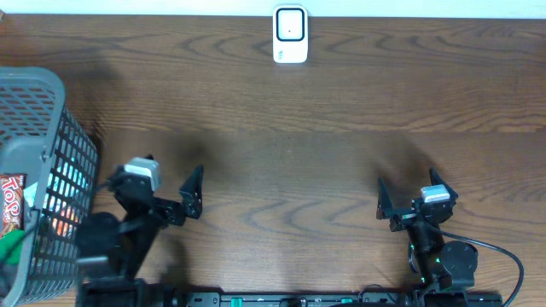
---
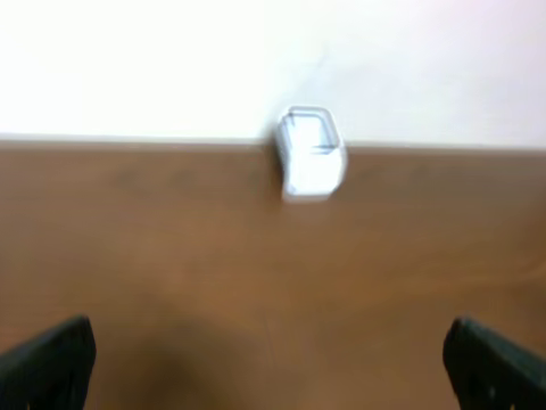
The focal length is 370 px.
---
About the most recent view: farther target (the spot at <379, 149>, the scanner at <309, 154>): the spot at <379, 149>
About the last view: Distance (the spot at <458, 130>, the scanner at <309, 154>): 16 inches
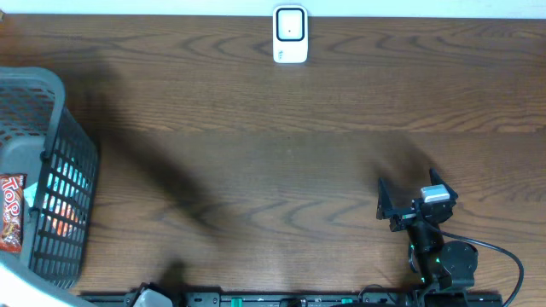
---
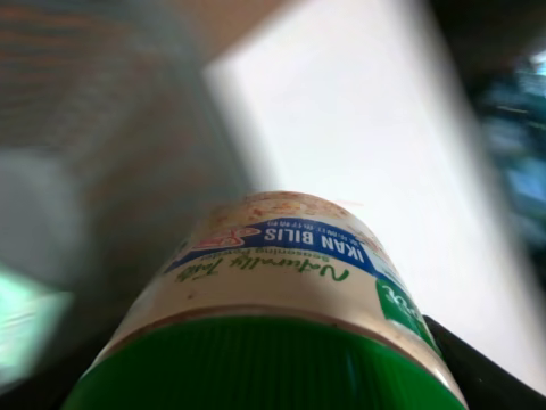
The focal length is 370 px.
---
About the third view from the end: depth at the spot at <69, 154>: 22 inches
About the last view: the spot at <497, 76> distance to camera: 21 inches
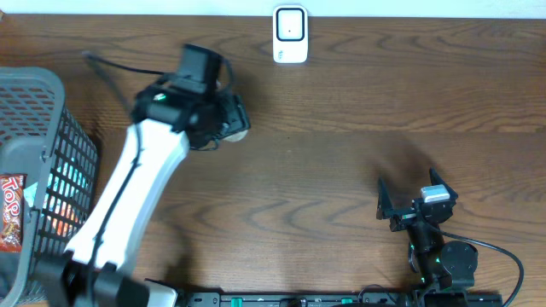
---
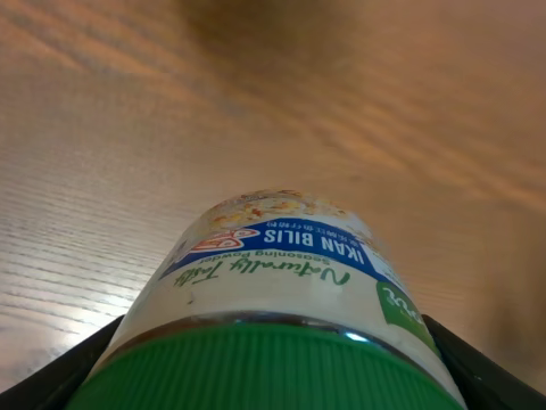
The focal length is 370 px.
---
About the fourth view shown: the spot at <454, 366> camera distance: 3 inches
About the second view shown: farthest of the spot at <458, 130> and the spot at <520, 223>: the spot at <458, 130>
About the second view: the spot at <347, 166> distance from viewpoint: 26 inches
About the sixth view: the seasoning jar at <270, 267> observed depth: 3 inches
